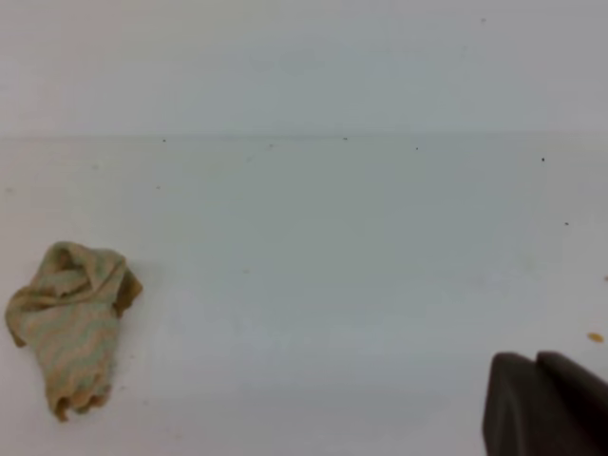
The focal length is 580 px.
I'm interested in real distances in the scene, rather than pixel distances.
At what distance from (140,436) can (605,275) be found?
0.300 metres

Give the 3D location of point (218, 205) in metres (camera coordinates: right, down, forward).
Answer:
(-0.060, -0.031, 0.454)

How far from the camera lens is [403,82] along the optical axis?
1.487ft

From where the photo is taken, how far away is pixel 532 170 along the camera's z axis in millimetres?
453

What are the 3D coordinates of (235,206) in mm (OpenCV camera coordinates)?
(-46, -30, 452)

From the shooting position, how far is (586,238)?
397 millimetres

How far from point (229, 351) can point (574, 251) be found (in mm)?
238

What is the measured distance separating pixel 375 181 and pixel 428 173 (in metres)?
0.043

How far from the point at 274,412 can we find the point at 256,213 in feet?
0.573

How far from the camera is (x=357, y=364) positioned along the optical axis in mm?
338

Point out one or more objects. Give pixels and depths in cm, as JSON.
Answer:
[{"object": "small orange droplet", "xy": [596, 336], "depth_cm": 34.3}]

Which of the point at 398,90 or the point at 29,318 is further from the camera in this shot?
the point at 398,90

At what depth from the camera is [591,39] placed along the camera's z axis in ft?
1.392

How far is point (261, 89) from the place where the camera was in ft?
1.524

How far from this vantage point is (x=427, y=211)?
43.5cm

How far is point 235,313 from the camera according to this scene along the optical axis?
370 millimetres

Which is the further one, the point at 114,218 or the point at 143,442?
the point at 114,218

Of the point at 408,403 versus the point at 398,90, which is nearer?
the point at 408,403
